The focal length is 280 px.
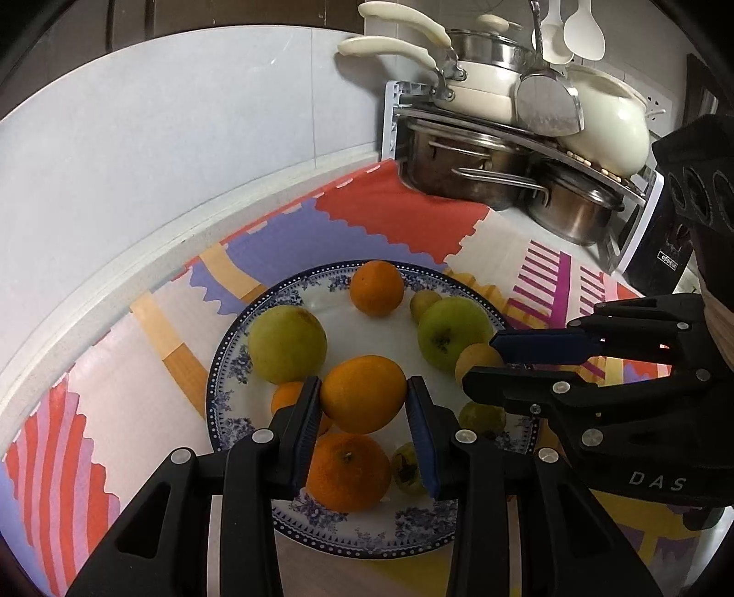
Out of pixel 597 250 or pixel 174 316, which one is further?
pixel 597 250

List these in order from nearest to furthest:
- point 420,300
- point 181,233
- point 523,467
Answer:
point 523,467, point 420,300, point 181,233

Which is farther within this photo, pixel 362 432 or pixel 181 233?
pixel 181 233

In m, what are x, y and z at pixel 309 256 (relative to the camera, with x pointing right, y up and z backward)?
(-0.054, 0.055, -0.271)

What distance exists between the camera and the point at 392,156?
388mm

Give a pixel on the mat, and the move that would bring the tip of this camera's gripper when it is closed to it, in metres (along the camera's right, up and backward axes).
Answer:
(404,211), offset (0.051, 0.161, -0.209)

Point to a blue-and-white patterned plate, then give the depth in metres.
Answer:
(219, 367), 0.167 metres

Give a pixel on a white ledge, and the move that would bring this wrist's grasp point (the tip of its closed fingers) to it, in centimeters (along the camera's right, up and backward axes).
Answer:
[180, 228], offset (-17.6, 11.5, -9.2)

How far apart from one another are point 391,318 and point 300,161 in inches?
9.38

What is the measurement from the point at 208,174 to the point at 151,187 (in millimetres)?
62

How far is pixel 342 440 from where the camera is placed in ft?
0.40

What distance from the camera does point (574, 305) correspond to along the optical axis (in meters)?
0.24

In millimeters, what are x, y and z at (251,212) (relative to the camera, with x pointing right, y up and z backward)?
(-122, 108, -274)

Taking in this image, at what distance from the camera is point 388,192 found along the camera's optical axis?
374 mm

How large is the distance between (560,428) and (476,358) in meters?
0.06

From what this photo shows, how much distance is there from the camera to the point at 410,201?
358mm

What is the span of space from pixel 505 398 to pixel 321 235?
25.1 centimetres

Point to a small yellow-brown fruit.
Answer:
(477, 362)

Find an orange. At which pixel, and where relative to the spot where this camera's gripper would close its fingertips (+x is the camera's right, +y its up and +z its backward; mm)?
[362, 394], offset (0, 5, 31)

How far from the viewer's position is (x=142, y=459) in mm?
125

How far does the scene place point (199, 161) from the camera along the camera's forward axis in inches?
8.18

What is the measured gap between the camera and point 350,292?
207 millimetres
